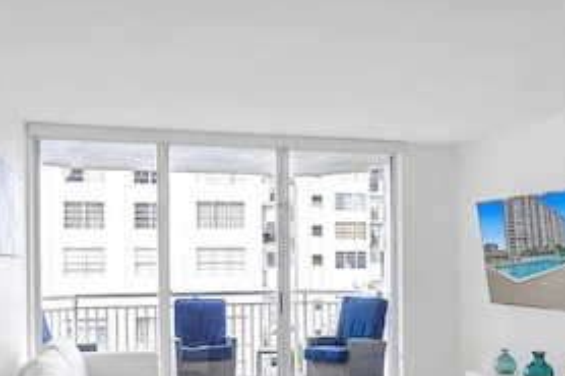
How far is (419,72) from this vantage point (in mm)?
3874

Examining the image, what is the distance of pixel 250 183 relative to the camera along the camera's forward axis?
5.96 metres

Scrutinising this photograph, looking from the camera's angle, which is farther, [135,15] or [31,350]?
[31,350]

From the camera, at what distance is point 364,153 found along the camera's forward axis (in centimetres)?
618

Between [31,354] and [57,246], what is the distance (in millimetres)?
859

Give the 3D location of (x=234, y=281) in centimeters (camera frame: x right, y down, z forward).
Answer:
(-40, 81, 586)

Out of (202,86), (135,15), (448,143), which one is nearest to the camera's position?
(135,15)

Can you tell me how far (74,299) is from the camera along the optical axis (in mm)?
5619

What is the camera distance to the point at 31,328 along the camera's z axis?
5342 millimetres

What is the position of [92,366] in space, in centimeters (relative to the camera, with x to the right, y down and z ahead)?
(-134, 127, 485)

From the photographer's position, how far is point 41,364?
371 cm

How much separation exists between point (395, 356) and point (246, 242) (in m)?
1.73

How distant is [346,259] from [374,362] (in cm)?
97

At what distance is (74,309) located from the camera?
18.5 ft

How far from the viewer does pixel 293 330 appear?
19.6ft

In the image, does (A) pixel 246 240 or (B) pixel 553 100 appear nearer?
(B) pixel 553 100

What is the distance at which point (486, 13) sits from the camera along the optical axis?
2.94 m

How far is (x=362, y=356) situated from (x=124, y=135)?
2.77m

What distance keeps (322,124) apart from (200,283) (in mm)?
1679

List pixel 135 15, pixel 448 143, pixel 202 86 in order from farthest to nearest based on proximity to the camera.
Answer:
pixel 448 143, pixel 202 86, pixel 135 15

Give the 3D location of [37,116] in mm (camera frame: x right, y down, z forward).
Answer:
(-1783, -505, 5201)

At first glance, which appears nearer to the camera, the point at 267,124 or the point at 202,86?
the point at 202,86

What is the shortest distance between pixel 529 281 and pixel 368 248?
1.65 m
